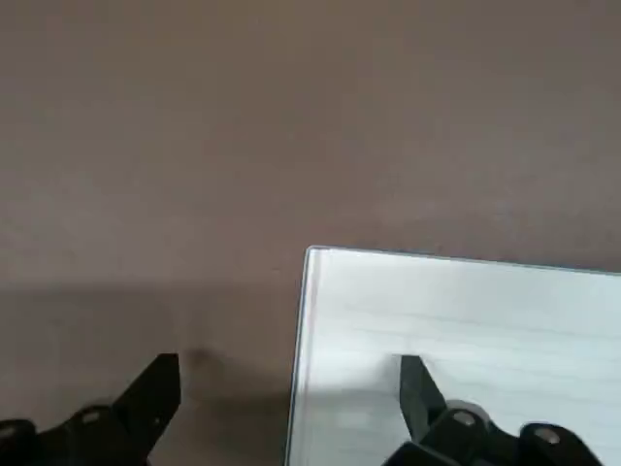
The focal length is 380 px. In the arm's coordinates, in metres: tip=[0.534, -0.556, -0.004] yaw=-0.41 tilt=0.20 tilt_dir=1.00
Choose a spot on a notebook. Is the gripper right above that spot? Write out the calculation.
Notebook: at (516, 340)
Where the gripper would land: (292, 360)
Gap right in the image ≈ 0.088 m
Gap up in the image ≈ 0.010 m
Image right, in the arm's axes = (cos(yaw), sin(yaw)) = (cos(-0.41), sin(-0.41)) = (0.917, -0.399)
Image up, in the arm's axes = (-sin(yaw), cos(yaw)) = (0.399, 0.917)
Move = gap right * image right + gap up * image up = 0.088 * (0.917, -0.399) + 0.010 * (0.399, 0.917) = (0.085, -0.026) m
Goal = tip + move = (0.534, -0.556) + (0.085, -0.026) = (0.619, -0.582) m
Length of the move = sqrt(0.085^2 + (-0.026)^2) = 0.089 m
Lined up (within 0.02 m)? 0.089 >= 0.02, so no
